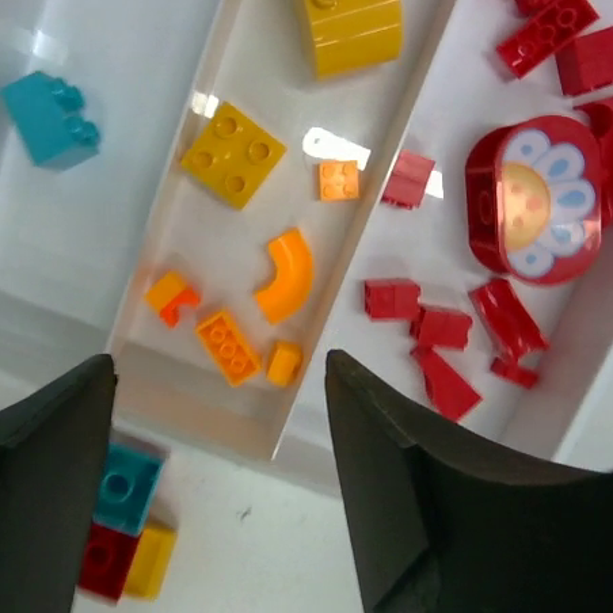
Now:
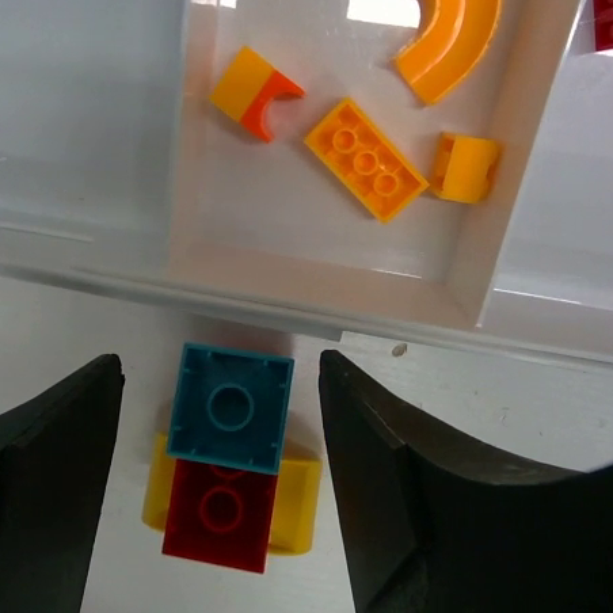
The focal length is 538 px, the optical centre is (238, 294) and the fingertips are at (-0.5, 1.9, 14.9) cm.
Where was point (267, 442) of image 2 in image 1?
[135, 514]
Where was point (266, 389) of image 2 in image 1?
[141, 480]
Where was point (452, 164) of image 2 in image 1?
[275, 361]
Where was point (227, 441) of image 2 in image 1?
[109, 510]
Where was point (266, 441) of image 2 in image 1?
[135, 513]
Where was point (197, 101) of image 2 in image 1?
[137, 294]
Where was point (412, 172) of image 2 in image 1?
[253, 360]
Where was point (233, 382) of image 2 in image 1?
[121, 472]
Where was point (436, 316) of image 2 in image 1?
[251, 450]
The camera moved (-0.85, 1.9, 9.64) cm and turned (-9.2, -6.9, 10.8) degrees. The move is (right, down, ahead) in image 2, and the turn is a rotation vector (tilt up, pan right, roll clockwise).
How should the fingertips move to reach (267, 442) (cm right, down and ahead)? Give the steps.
Same point in image 1: (135, 514)
Lens distortion: small
With the camera's turn undone = (135, 514) rotated by (9.2, 6.9, -10.8) degrees = (237, 425)
Shift in x = 237 - 267 = -30 px
Pixels from centre = 237 - 238 = -1 px
Depth = (focal length * move right - pixels from centre * move ahead) / shift = (538 * (-0.85) - (-1) * 9.64) / (-30) = (-457.3 - (-9.64)) / (-30) = -447.66 / (-30) = 14.9 cm
Right of the camera = (x - centre x) * depth / focal length = (267 - 238) * 14.9 / 538 = 0.8 cm
Down from the camera = (y - centre y) * depth / focal length = (442 - 294) * 14.9 / 538 = 4.1 cm
Offset = (right, down, depth) - fingertips = (0.8, 4.1, 14.9) - (-0.5, 1.9, 14.9) = (1.3, 2.2, 0.0) cm
Between the fingers? maybe
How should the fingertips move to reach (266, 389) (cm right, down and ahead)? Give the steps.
Same point in image 1: (141, 480)
Lens distortion: small
With the camera's turn undone = (141, 480) rotated by (9.2, 6.9, -10.8) degrees = (236, 395)
Shift in x = 236 - 266 = -30 px
Pixels from centre = 236 - 238 = -2 px
Depth = (focal length * move right - pixels from centre * move ahead) / shift = (538 * (-0.85) - (-2) * 9.64) / (-30) = (-457.3 - (-19.28)) / (-30) = -438.02 / (-30) = 14.6 cm
Right of the camera = (x - centre x) * depth / focal length = (266 - 238) * 14.6 / 538 = 0.8 cm
Down from the camera = (y - centre y) * depth / focal length = (389 - 294) * 14.6 / 538 = 2.6 cm
Offset = (right, down, depth) - fingertips = (0.8, 2.6, 14.6) - (-0.5, 1.9, 14.9) = (1.3, 0.7, -0.3) cm
Between the fingers? yes
